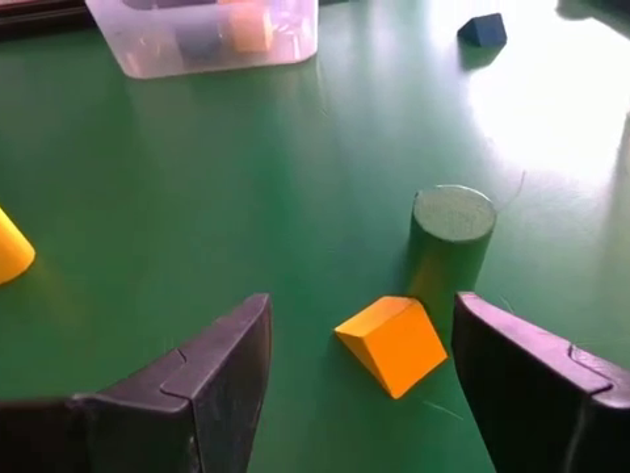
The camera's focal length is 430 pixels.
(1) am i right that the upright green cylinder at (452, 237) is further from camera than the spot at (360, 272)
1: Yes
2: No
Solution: 2
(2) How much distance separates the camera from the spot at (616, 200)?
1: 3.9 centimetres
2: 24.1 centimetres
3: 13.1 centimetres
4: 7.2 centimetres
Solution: 2
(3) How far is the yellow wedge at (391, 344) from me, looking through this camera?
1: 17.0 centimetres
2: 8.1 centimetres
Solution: 1
